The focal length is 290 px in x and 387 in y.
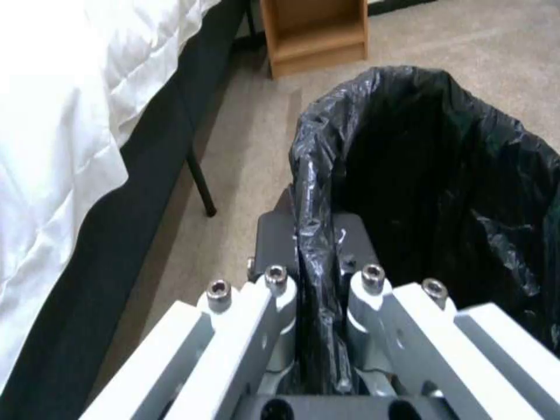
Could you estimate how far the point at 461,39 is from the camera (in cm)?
106.6

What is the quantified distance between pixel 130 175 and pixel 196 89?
1.037 feet

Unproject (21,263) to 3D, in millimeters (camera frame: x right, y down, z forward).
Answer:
(-214, 36, 233)

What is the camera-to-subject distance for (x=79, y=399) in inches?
12.48

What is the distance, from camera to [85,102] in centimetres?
27.1

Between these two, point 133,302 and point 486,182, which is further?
point 133,302

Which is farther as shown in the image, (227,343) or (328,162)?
(328,162)

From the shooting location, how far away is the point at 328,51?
1.16 metres

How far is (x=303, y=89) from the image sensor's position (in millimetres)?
1109

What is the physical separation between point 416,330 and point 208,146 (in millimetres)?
1007

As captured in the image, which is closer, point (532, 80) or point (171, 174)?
point (171, 174)

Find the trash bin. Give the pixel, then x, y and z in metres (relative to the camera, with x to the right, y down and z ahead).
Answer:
(444, 186), at (0.115, -0.011, 0.198)

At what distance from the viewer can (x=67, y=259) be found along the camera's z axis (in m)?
0.27

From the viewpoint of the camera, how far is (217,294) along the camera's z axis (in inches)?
3.53

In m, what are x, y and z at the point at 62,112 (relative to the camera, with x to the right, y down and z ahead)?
(-0.193, -0.063, 0.250)

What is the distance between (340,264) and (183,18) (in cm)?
54.7

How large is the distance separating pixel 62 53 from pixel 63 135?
54 mm

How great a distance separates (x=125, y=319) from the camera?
64.1 centimetres
